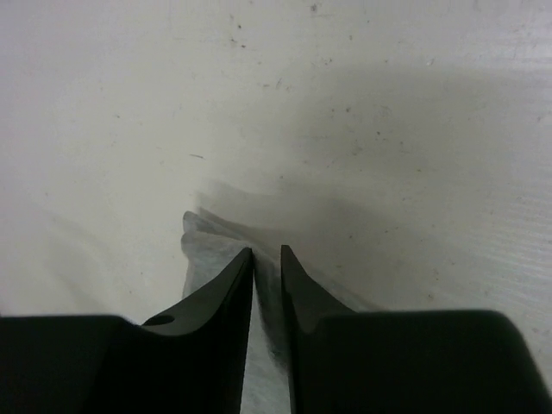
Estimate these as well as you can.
To center on the shirt located at (x=207, y=250), the arm must translate left.
